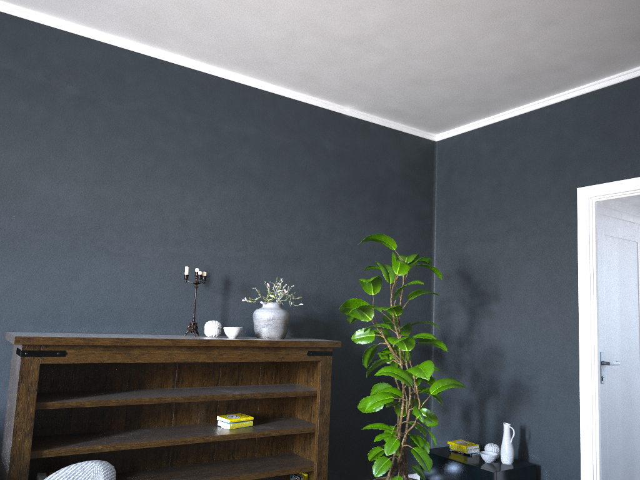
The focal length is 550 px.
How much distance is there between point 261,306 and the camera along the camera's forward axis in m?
3.89

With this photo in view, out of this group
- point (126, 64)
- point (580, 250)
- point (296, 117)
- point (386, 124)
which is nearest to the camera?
point (126, 64)

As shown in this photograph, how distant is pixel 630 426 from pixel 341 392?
2061mm

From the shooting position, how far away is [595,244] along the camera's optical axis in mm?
3676

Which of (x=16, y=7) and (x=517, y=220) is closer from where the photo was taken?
(x=16, y=7)

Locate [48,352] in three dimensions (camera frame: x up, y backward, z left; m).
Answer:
(-0.51, -2.73, 1.34)

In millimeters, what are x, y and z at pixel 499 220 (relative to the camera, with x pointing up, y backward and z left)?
(224, -4346, -1409)

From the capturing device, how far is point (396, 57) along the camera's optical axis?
3.56m

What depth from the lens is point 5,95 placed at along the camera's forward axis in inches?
122

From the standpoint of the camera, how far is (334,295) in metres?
4.25

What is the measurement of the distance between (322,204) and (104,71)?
176 cm

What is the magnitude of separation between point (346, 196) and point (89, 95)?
1980mm

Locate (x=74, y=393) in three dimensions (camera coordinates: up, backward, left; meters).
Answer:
(-0.80, -3.06, 1.36)

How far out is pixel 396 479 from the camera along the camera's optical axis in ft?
11.0

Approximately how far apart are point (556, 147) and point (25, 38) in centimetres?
353

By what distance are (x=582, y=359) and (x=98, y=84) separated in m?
3.54

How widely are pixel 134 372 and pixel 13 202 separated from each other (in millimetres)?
1190

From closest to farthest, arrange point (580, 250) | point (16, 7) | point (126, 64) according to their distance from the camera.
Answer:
point (16, 7), point (126, 64), point (580, 250)

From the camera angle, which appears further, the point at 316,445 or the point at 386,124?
the point at 386,124

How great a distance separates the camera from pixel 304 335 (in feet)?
13.4

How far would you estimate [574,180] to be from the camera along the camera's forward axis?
12.7ft

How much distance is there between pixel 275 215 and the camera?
13.2ft

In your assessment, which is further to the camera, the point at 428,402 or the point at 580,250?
the point at 428,402
